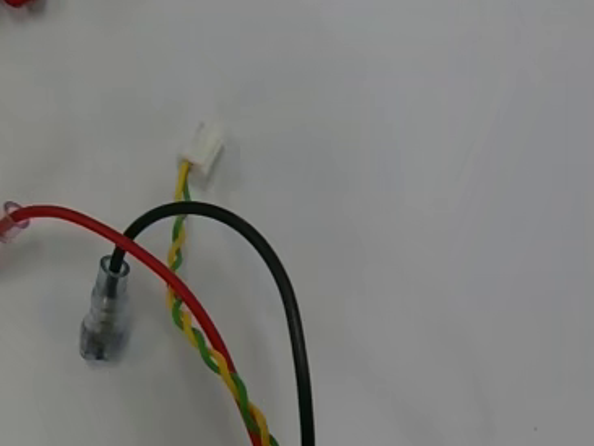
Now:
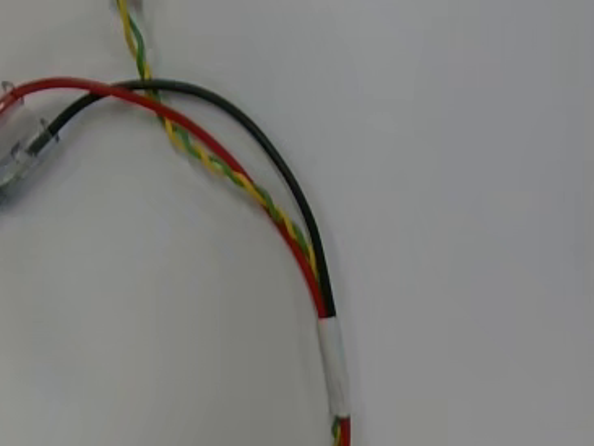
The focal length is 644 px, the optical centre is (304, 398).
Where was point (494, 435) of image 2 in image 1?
out of view
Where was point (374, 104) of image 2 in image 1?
[422, 281]
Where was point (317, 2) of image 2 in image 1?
[372, 180]
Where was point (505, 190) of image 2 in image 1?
[547, 369]
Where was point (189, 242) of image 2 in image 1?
[218, 404]
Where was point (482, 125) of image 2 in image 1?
[529, 307]
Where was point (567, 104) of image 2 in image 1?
out of view
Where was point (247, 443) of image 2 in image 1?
out of view
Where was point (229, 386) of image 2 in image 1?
out of view
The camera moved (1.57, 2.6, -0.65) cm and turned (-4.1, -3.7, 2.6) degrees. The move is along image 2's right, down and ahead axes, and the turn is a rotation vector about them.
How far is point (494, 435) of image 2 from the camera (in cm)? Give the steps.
In image 1: out of view, so can't triangulate
Estimated depth: about 15.5 cm
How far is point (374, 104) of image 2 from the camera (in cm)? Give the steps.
In image 1: (422, 281)
Lens distortion: small
With the camera's turn undone = (422, 281) rotated by (4.1, 3.7, -2.6) degrees = (461, 224)
Parallax in y = 224 - 104 = 120 px
Pixels from centre = 224 - 398 = -174 px
Depth = (focal length * move down - pixels from centre * move ahead) / parallax = (644 * 2.6 - (-174) * (-0.65)) / 120 = (1674.4 - 113.1) / 120 = 1561.3 / 120 = 13.0 cm
